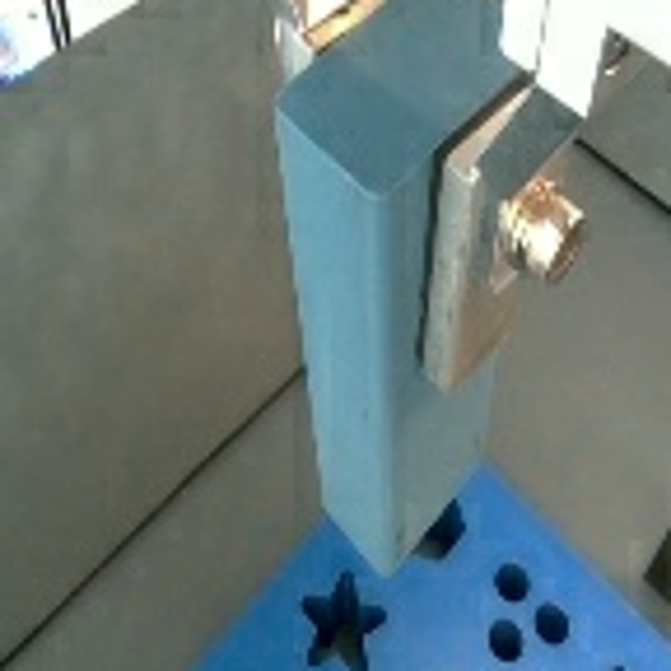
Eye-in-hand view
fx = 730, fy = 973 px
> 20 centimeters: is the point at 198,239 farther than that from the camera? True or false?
True
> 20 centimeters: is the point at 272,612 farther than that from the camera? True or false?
True
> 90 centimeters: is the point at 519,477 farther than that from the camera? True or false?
False
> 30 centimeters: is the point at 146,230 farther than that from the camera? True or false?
True
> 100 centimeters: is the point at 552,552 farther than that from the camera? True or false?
False
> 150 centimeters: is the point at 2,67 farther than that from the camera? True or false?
False
